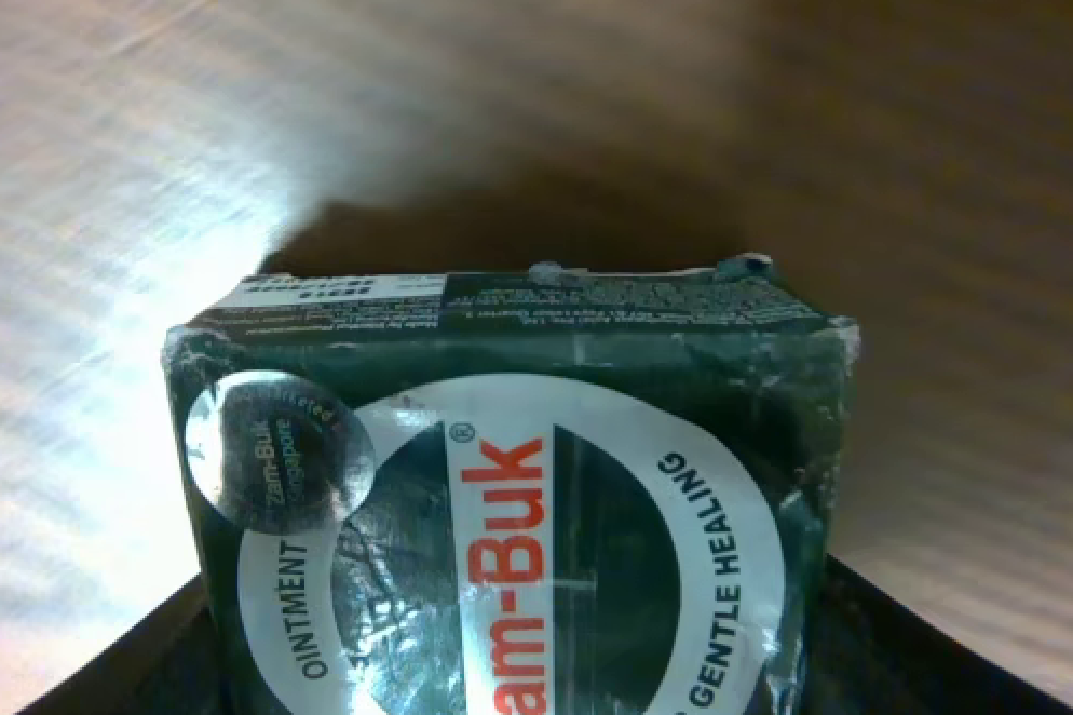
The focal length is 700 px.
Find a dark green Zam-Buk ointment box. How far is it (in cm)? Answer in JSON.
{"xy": [510, 459], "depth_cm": 6.4}
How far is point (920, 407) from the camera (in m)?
0.088
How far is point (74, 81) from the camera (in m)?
0.078
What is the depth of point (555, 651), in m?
0.069
